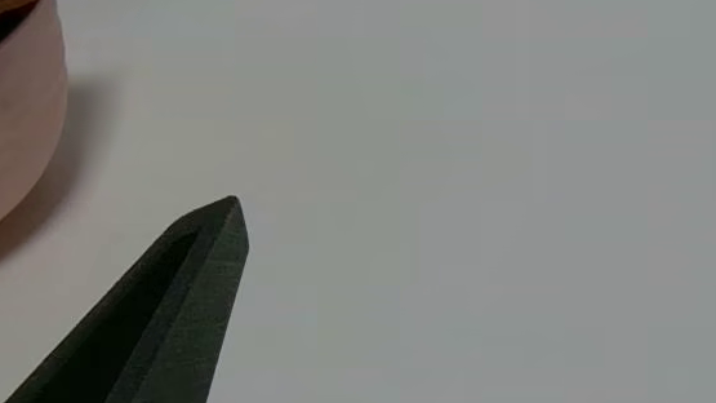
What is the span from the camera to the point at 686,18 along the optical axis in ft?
1.201

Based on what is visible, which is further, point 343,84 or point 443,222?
point 343,84

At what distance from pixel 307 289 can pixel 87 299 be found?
0.070 metres

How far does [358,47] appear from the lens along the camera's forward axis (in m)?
0.382

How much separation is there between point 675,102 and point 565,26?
7.5 centimetres

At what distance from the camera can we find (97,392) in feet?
0.297

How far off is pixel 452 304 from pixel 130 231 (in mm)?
119

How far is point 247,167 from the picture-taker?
1.060 ft

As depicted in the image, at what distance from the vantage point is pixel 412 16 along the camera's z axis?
0.399 m

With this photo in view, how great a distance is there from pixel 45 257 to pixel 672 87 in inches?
9.47

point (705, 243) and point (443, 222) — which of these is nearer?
point (705, 243)

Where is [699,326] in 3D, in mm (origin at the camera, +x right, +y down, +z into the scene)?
(100, 36, 231)

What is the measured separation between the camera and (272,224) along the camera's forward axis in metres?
0.295

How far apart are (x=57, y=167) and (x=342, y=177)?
11.2 centimetres

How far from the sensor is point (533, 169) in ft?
0.976

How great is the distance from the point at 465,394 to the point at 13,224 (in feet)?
0.587

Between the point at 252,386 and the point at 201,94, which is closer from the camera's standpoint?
the point at 252,386

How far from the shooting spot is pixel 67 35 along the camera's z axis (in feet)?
1.399

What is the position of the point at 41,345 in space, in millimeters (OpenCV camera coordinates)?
(-94, 44, 267)

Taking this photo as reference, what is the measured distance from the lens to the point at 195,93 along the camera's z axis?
36.9cm

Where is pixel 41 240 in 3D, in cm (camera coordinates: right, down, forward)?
(-10.7, 1.4, 30.7)

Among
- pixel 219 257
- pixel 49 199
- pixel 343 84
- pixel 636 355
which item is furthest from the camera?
pixel 343 84

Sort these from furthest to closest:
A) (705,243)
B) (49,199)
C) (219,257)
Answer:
(49,199) → (705,243) → (219,257)
